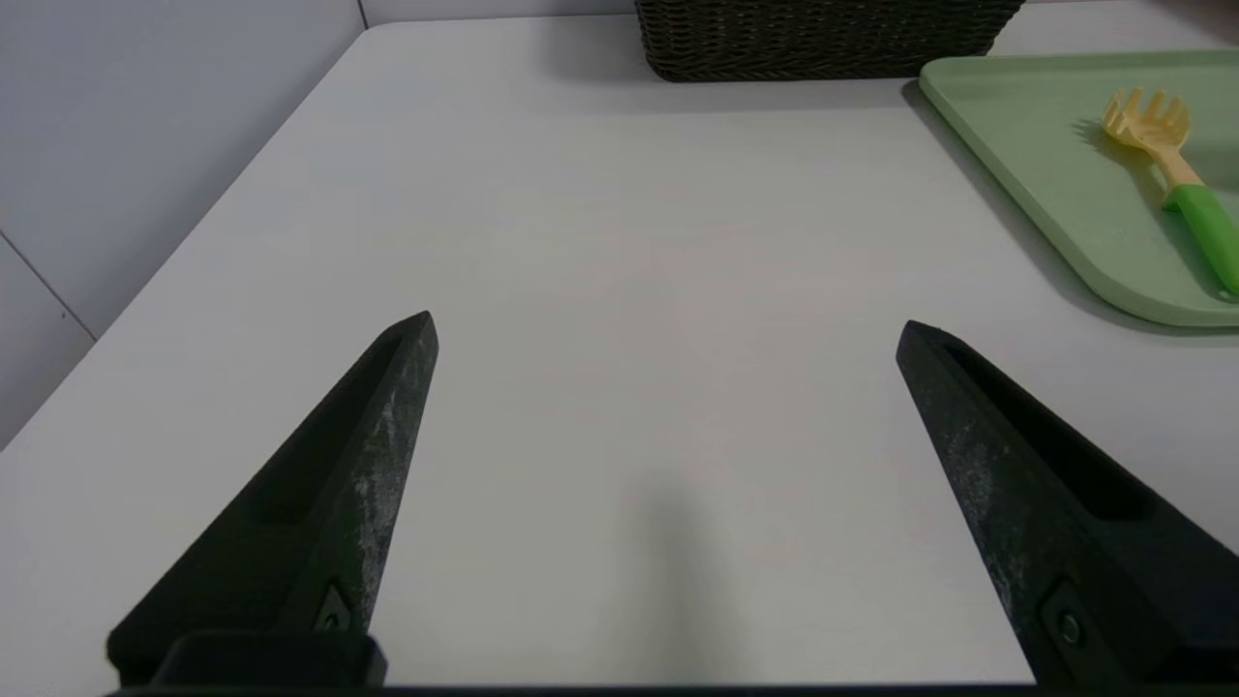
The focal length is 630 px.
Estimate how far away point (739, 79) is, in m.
0.440
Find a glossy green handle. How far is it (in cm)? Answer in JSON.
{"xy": [1193, 199], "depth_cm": 29.0}
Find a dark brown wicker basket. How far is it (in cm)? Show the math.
Pixel: (716, 40)
Edge pixels: (644, 40), (992, 40)
Size in pixels = 992 - 644 = 348 px
Real size ~ 23.4 cm
Depth = focal length * real size / size in pixels = 630 * 23.4 / 348 = 42.4 cm
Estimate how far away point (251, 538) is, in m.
0.072
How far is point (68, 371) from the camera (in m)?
0.272
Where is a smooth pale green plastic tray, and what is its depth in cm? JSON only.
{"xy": [1021, 105], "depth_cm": 39.6}
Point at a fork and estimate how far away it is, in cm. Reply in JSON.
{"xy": [1150, 129], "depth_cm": 34.9}
